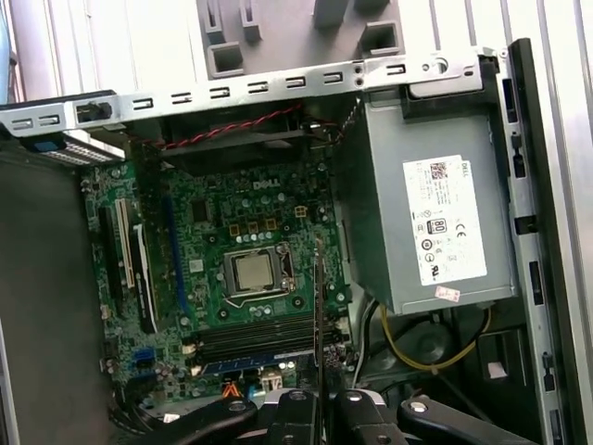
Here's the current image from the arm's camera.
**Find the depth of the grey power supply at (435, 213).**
22.9 cm

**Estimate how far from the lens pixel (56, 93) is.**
37.1 cm

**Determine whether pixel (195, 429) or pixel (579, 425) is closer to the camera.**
pixel (195, 429)

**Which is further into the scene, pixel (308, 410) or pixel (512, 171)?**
pixel (512, 171)

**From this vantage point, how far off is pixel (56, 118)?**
20.6 cm

